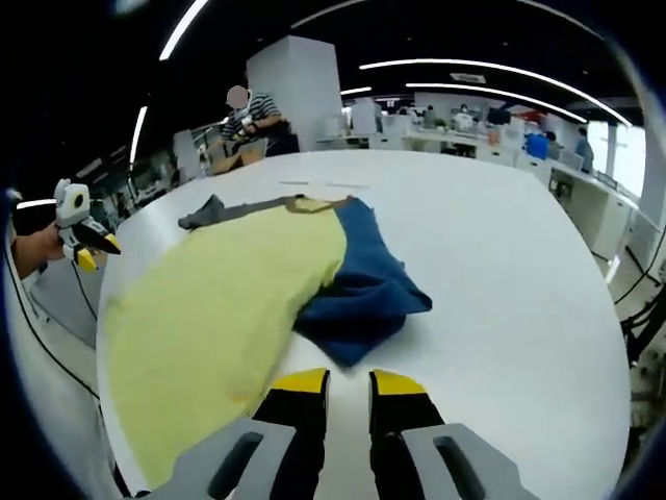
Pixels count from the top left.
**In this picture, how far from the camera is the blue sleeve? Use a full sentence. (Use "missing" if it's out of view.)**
Looking through the camera, the blue sleeve is about 15 centimeters away.

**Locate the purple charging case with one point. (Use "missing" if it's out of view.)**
missing

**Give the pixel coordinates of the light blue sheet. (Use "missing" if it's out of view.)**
missing

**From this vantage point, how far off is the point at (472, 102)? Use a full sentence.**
By my estimate, the point at (472, 102) is 337 centimeters from the camera.

